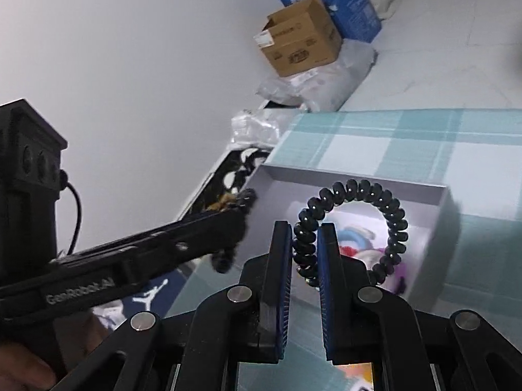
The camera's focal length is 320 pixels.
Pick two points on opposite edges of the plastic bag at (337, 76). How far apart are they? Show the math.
True span: about 41.0 cm
Edge pixels: (283, 104), (374, 57)
Apparent span = sqrt((374 - 283)^2 + (104 - 57)^2) = 102 px
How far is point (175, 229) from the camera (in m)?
0.138
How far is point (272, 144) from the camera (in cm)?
113.0
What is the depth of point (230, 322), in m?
0.070
